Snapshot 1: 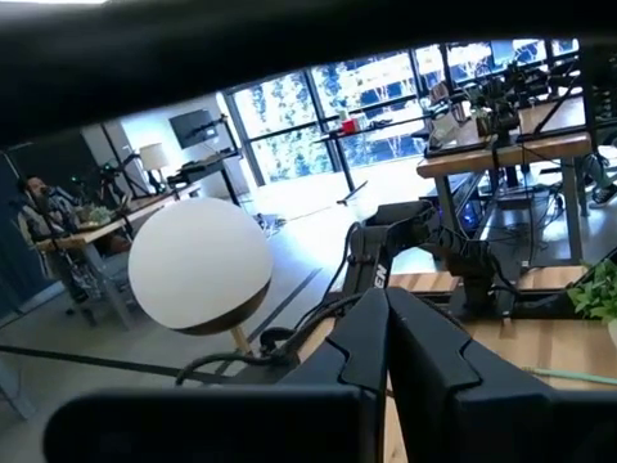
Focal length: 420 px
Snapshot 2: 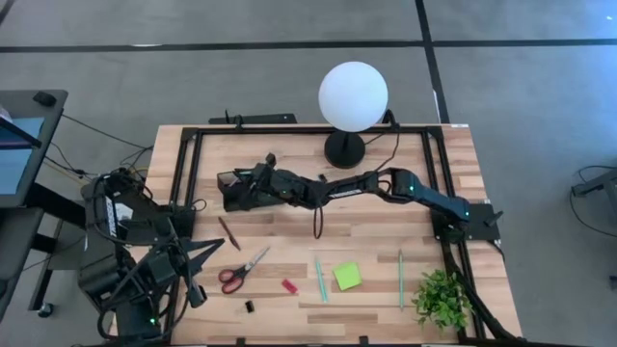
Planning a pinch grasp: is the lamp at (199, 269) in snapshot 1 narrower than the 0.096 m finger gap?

Nope

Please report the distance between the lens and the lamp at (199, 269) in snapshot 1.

Approximately 0.558 m

